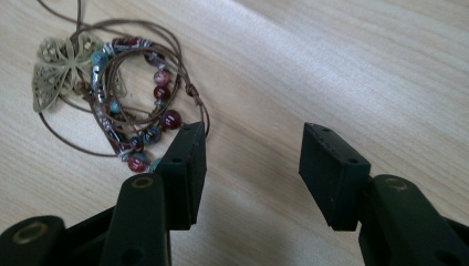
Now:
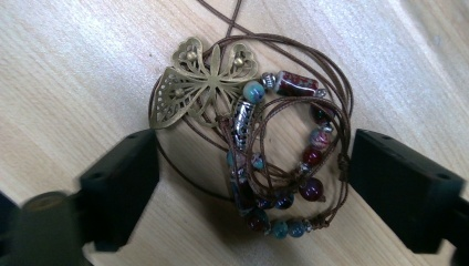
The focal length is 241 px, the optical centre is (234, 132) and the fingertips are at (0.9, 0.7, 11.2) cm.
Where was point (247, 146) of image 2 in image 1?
[105, 98]
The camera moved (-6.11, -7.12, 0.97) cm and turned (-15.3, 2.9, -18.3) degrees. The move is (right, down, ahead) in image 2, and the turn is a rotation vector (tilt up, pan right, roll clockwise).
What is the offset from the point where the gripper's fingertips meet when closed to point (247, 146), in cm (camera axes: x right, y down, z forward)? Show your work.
Match in image 1: (105, 98)
Lens distortion: small
With the camera's turn undone = (105, 98) rotated by (15.3, -2.9, 18.3) degrees = (105, -21)
Parallax in y = -21 − 146 = -167 px
Pixels from centre = -21 − 132 = -153 px
Depth = (focal length × move down − pixels from centre × move ahead) / parallax = (241 × (-7.12) − (-153) × 0.97) / (-167) = (-1715.92 − (-148.41)) / (-167) = -1567.51 / (-167) = 9.4 cm
Right of the camera = (x − centre x) × depth / focal length = (247 − 234) × 9.4 / 241 = 0.5 cm
Down from the camera = (y − centre y) × depth / focal length = (146 − 132) × 9.4 / 241 = 0.5 cm
From the fingertips = (right, down, depth) − fingertips = (0.5, 0.5, 9.4) − (0.9, 0.7, 11.2) = (-0.4, -0.2, -1.8) cm
Between the fingers? yes
